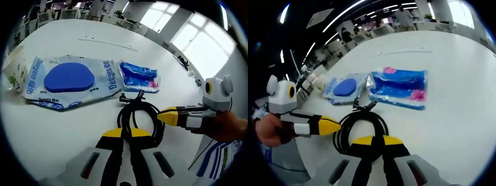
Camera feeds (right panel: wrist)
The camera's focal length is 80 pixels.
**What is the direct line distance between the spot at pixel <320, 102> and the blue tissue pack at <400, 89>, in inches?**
13.0 in

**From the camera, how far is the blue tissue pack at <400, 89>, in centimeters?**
16.8 cm

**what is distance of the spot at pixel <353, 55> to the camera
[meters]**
0.550 m

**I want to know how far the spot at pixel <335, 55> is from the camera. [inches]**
140.0 in

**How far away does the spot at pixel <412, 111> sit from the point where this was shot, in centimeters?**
13.8 cm

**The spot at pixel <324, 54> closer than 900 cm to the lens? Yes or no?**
yes

